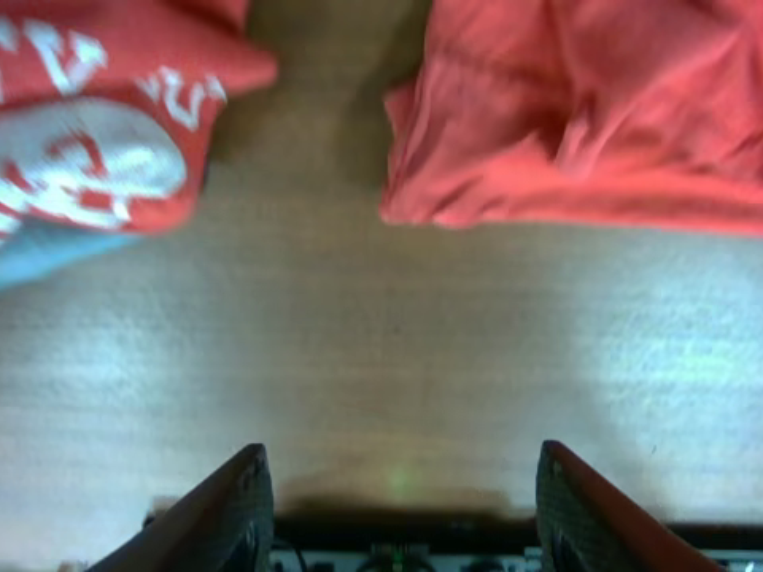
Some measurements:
<question>Would moving the gripper 0.23 m in its pointing direction leave it still before the pale blue garment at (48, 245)? Return JSON.</question>
<answer>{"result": false}</answer>
<question>The pale blue garment: left or right of the hand? Return JSON.</question>
<answer>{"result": "left"}</answer>
